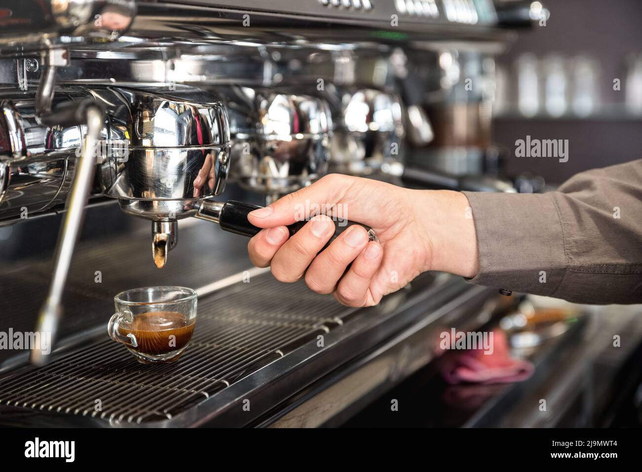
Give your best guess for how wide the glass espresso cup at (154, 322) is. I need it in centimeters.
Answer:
5.8 centimetres
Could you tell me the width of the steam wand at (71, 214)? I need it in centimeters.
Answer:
1.1 centimetres
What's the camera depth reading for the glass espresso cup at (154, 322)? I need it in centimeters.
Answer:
80.7 centimetres
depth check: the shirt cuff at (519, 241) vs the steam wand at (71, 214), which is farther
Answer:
the shirt cuff
